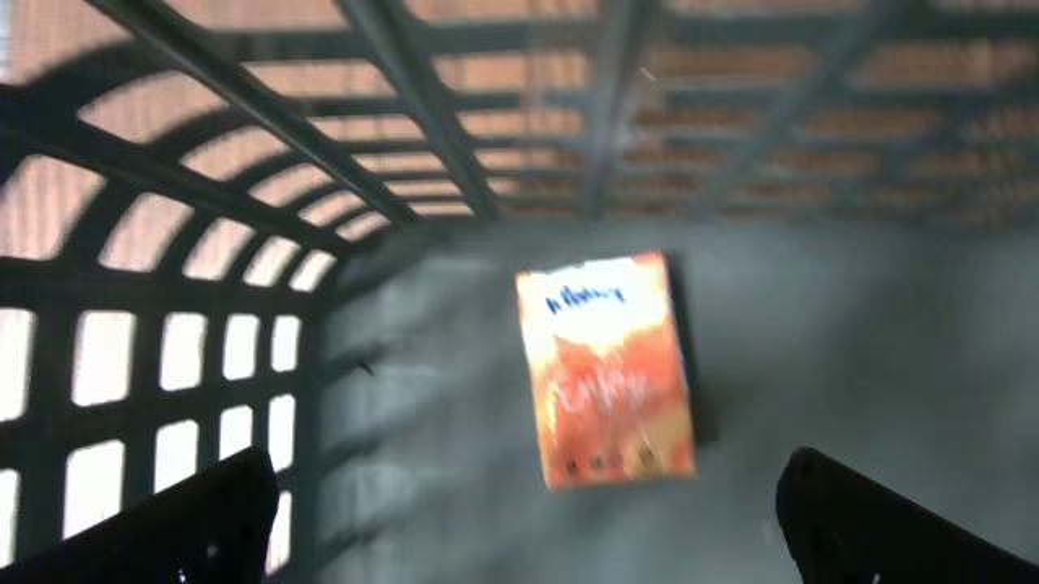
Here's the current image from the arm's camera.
5 inches of clearance, enough for the red packet @ (596, 315)? (yes/no) yes
I need the length of the red packet @ (596, 315). Answer in inches. Digits only. 2.9
Give me the depth of the red packet @ (596, 315). Answer in inches. Digits only. 7.0
